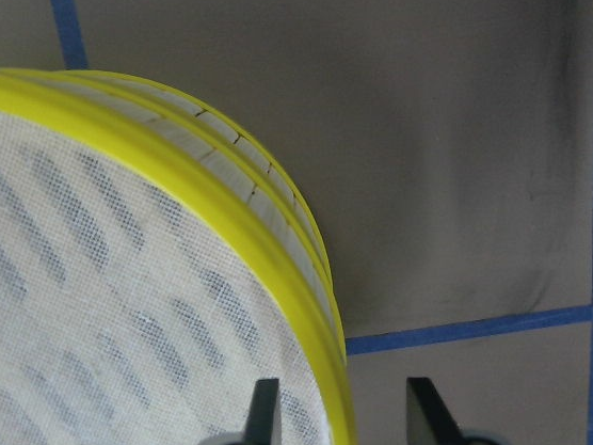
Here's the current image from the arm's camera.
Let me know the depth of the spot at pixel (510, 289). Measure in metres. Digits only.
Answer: 0.252
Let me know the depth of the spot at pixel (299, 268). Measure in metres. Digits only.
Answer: 0.124
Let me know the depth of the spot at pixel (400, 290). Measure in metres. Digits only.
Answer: 0.251
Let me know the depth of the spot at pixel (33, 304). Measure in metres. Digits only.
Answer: 0.157
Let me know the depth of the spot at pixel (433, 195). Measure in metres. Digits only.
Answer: 0.239
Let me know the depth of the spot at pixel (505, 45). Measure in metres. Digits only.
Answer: 0.221
